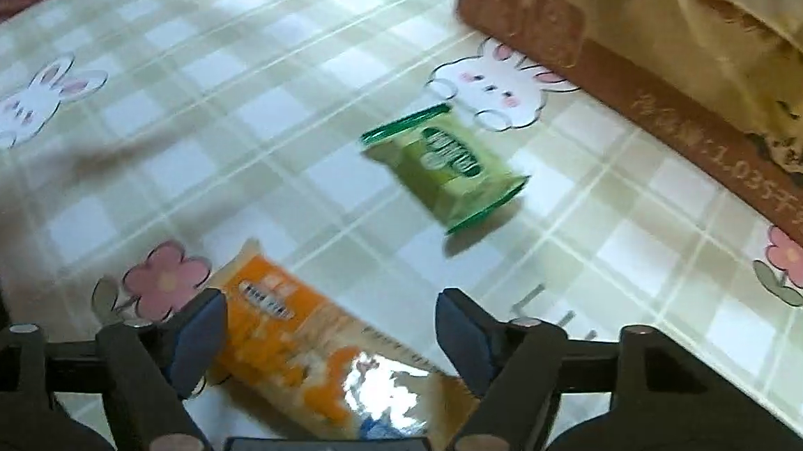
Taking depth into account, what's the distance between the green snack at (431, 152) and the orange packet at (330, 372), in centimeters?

About 12.1 centimeters, straight-line.

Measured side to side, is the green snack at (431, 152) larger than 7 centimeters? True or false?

False.

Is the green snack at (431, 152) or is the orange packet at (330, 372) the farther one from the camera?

The green snack, by depth.

